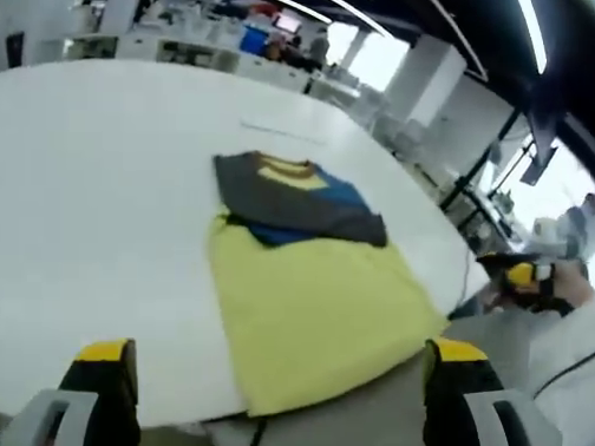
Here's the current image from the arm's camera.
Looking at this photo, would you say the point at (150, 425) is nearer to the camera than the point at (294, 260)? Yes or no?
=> yes
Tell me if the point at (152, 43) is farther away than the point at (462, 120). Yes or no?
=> no
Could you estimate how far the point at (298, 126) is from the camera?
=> 747 millimeters
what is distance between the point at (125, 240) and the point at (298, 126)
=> 636 millimeters
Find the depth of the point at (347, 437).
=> 182 millimeters
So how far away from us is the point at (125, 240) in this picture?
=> 233 millimeters
